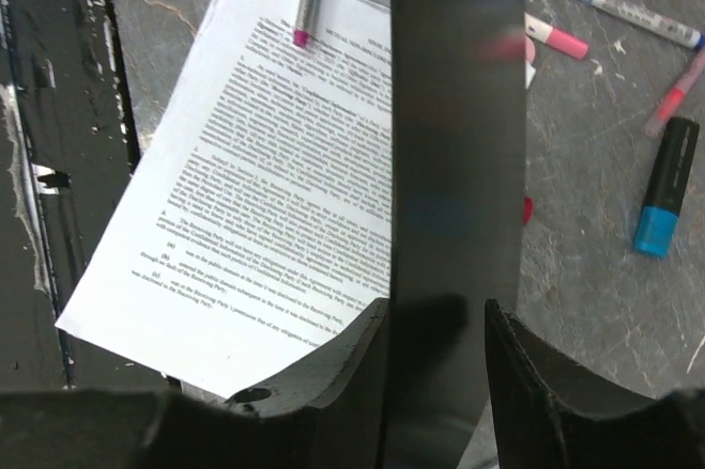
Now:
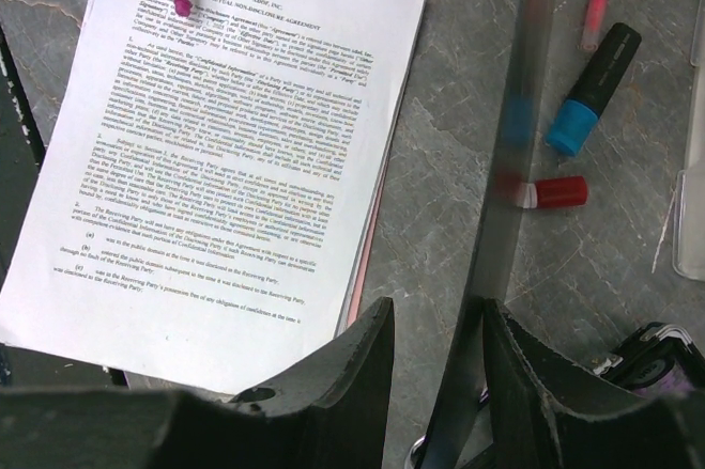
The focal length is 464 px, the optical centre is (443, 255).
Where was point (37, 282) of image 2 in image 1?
[114, 281]
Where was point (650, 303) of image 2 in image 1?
hidden
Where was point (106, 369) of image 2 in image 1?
[164, 375]
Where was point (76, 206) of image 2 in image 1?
[162, 214]
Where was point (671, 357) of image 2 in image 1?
hidden
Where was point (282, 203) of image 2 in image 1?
[360, 247]
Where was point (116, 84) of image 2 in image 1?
[220, 101]
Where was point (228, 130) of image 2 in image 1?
[320, 166]
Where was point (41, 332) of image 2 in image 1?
[109, 330]
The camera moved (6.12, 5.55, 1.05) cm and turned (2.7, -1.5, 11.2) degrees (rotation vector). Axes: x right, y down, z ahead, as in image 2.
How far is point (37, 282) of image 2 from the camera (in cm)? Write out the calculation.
In image 1: (114, 281)
Lens distortion: small
With the camera's turn undone = (114, 281) rotated by (-2.7, 1.5, -11.2) degrees = (143, 364)
Shift in x = 143 - 37 = 106 px
Pixels from centre = 143 - 443 = -300 px
Depth = (focal length × move right - pixels from centre × move ahead) / shift = (464 × 6.12 - (-300) × 1.05) / 106 = (2839.68 - (-315)) / 106 = 3154.68 / 106 = 29.8 cm
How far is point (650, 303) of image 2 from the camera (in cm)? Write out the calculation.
In image 1: hidden, so can't triangulate
Estimated depth ≈ 33.7 cm
